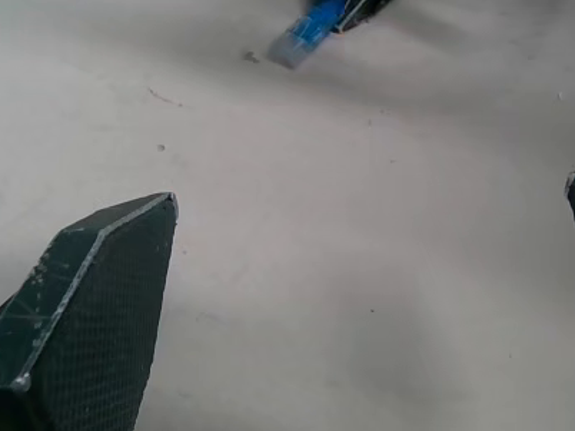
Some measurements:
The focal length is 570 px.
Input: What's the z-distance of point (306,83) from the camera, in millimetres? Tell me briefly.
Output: It's about 199 mm away.
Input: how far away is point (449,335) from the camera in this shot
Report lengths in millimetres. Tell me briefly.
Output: That's 150 mm.
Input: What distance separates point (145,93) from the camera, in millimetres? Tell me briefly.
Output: Somewhere near 194 mm.
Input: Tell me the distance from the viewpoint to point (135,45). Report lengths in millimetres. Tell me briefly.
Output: 206 mm.
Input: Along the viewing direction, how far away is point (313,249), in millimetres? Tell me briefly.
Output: 164 mm or so.
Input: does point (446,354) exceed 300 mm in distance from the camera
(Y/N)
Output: N
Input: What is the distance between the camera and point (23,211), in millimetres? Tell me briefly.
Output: About 168 mm.
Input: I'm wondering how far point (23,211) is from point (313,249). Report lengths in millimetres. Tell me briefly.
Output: roughly 85 mm
